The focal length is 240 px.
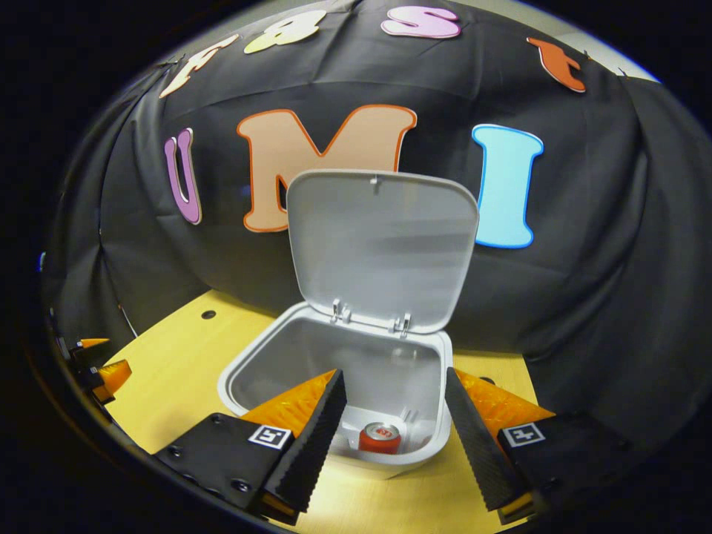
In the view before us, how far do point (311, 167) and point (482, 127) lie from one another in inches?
13.65

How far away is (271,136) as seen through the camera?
0.39m

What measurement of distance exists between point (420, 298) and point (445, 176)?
30.0 centimetres

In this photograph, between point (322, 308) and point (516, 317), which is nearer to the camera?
point (322, 308)

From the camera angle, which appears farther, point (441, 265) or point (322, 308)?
point (322, 308)

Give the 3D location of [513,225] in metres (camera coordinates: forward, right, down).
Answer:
(0.389, 0.307, -0.099)

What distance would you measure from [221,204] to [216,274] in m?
0.26

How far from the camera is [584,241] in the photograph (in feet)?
1.09

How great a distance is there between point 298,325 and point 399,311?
0.425 feet

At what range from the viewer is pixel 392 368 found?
285 millimetres

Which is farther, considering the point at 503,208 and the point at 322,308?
the point at 503,208

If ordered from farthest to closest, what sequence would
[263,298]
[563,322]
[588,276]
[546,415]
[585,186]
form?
[263,298]
[563,322]
[588,276]
[585,186]
[546,415]

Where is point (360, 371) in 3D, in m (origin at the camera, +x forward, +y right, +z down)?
(0.312, 0.001, 0.169)

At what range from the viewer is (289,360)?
27.5cm

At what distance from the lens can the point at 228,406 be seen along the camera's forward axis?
0.463ft

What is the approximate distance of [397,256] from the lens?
22.8cm

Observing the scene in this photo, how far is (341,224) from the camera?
9.04 inches

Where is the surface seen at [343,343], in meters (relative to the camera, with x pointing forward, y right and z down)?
(0.296, -0.019, 0.113)

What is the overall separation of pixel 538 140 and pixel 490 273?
351mm

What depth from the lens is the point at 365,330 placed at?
27.7 cm

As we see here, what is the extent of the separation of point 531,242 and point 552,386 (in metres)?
0.56

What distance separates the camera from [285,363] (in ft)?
0.87

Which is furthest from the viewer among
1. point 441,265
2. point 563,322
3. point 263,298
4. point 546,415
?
point 263,298
